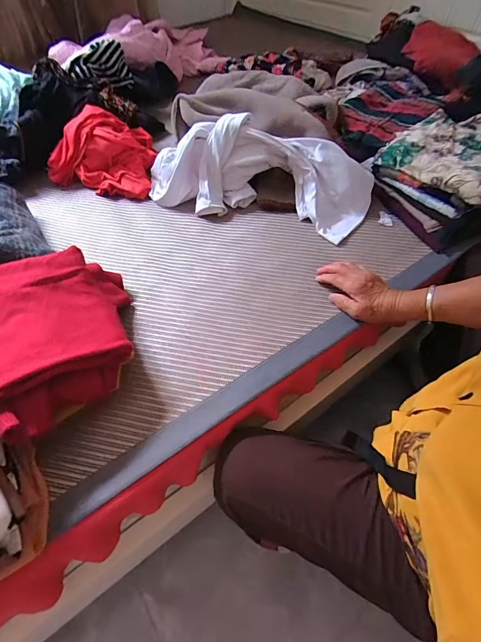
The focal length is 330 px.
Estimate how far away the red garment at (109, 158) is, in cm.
80.4
